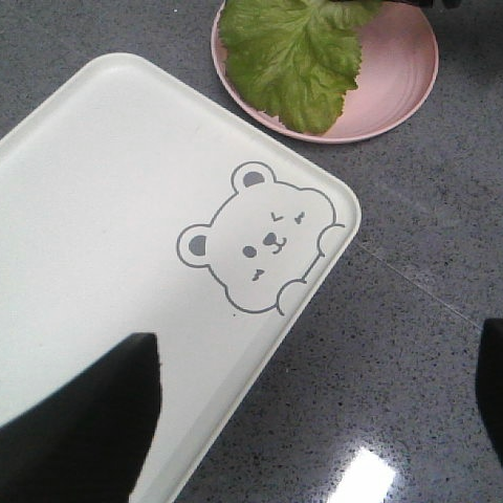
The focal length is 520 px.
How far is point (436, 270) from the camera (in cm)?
40.6
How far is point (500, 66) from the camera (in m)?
0.494
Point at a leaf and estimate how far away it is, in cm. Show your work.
Pixel: (293, 49)
Edge pixels: (226, 67), (358, 67)
Span in the image = 358 - 226 = 132 px
Real span ≈ 11.0 cm
Distance from the camera = focal length · real span / span in the image = 520 · 11.0 / 132 = 43.3 cm
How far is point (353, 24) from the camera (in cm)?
40.2
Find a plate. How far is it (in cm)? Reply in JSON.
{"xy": [401, 55], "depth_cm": 47.6}
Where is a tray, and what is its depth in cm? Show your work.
Pixel: (150, 214)
Edge pixels: (47, 395), (224, 109)
Span in the image = √((224 - 47)² + (395 - 109)²) = 336 px
Real span ≈ 24.8 cm
Distance from the camera = focal length · real span / span in the image = 520 · 24.8 / 336 = 38.4 cm
